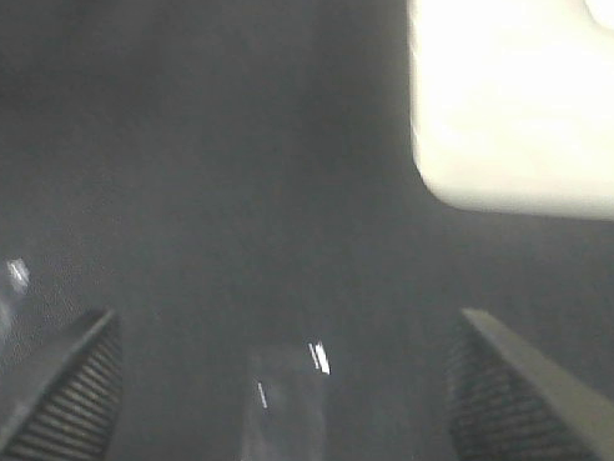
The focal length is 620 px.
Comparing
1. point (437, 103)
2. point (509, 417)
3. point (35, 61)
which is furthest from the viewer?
point (35, 61)

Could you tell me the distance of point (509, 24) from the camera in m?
0.28

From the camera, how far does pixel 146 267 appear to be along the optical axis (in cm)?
40.4

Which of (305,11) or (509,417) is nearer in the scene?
(509,417)

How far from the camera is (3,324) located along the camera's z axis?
38.9 centimetres

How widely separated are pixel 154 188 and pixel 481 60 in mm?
238

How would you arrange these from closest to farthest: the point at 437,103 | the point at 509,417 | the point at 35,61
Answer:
the point at 509,417 < the point at 437,103 < the point at 35,61

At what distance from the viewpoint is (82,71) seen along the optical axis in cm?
50.1

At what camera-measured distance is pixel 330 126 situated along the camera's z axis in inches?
17.96

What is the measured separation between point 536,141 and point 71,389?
1.056 ft

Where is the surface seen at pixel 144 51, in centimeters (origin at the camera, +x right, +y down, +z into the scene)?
(-13.6, -14.9, 50.9)

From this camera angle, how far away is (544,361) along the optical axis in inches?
3.94

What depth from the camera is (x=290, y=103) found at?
470mm

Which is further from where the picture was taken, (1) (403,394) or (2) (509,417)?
(1) (403,394)

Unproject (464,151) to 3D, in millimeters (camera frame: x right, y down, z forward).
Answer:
(96, -48, 382)

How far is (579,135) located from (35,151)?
0.37 m

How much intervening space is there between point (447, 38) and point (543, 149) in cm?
10.5

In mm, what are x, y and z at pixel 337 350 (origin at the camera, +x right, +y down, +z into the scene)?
(18, 69, 369)

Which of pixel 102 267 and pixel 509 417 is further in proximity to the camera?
pixel 102 267

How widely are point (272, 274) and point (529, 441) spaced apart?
310 mm

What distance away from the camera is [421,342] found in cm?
36.9

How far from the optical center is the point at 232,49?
0.51m

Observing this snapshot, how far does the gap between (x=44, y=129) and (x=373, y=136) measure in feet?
0.82
